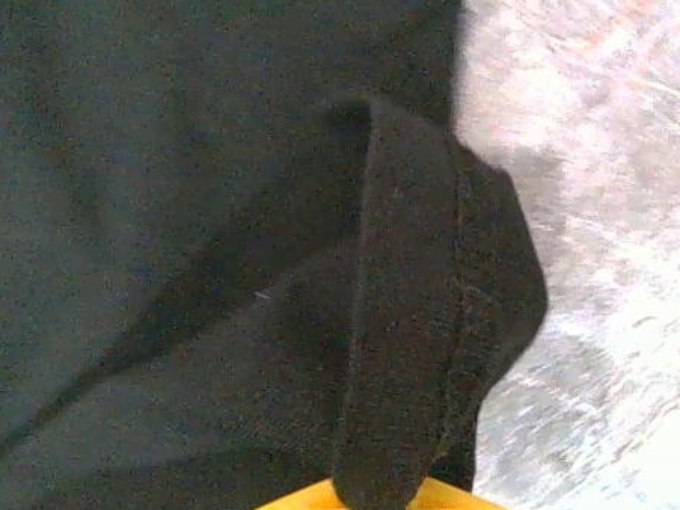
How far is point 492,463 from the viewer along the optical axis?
13.4cm

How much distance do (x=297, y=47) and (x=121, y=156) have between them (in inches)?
1.95

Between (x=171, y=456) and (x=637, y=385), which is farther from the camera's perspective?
(x=171, y=456)

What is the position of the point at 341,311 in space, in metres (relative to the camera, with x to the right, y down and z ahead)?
(0.001, 0.013, 0.137)

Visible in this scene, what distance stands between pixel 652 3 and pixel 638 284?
0.06m

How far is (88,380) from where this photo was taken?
0.504 ft

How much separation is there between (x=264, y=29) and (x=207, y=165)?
3.3 cm

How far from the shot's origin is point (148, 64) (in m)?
0.14

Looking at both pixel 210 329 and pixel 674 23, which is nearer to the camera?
pixel 674 23

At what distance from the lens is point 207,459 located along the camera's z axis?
148mm

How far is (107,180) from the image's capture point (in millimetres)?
147

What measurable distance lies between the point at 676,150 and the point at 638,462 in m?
0.07

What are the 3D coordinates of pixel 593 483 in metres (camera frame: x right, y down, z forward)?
(0.058, 0.052, 0.128)

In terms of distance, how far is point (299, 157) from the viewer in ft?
0.45

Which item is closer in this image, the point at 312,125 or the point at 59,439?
the point at 312,125

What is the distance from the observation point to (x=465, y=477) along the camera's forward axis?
0.431 feet

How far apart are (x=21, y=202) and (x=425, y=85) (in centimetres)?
10.4

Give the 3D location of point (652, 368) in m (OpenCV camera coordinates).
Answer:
(0.068, 0.025, 0.123)

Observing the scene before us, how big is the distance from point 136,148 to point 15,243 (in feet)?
0.14

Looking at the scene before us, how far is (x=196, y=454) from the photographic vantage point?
5.85 inches

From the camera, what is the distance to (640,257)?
0.12m
